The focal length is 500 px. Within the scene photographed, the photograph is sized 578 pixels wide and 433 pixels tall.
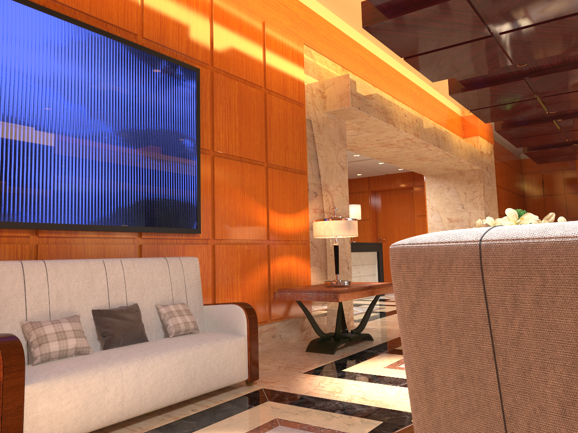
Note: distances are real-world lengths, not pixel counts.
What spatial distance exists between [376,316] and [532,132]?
5514mm

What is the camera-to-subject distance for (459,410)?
82cm

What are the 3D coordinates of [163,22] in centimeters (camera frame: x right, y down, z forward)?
(-105, -146, 418)

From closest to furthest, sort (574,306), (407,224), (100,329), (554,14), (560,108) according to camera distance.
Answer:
1. (574,306)
2. (100,329)
3. (554,14)
4. (560,108)
5. (407,224)

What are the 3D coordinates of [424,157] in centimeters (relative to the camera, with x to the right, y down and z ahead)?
(262, -75, 965)

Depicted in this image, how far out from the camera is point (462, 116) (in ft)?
37.7

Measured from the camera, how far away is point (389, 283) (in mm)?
5363

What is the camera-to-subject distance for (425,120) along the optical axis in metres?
8.40

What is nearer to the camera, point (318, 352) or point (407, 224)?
point (318, 352)

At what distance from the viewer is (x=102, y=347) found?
3062mm

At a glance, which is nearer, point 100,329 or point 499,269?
point 499,269

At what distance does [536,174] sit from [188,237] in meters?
15.6

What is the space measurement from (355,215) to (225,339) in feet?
24.4

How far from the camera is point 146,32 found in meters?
4.02

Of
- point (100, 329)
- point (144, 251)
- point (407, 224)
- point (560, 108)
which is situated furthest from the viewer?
point (407, 224)

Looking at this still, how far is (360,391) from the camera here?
3.38 m

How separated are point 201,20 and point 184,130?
112 cm

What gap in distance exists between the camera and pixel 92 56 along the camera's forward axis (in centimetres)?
353

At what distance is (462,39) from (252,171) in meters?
2.83

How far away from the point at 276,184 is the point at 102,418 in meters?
3.11

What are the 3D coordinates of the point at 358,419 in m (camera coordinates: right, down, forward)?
(0.39, 1.25, 2.81)

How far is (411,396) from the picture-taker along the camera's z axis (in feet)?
2.95

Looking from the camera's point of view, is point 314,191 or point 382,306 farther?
point 382,306
